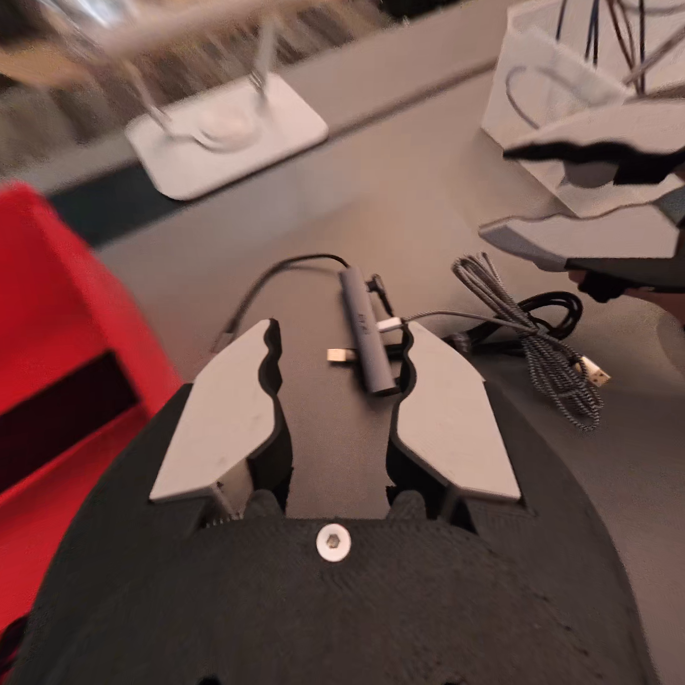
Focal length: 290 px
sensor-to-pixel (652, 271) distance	6 inches
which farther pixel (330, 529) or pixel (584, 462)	pixel (584, 462)
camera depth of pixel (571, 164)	7 inches
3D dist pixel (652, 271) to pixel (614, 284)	1 inch
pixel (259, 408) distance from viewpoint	3 inches
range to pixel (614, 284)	7 inches
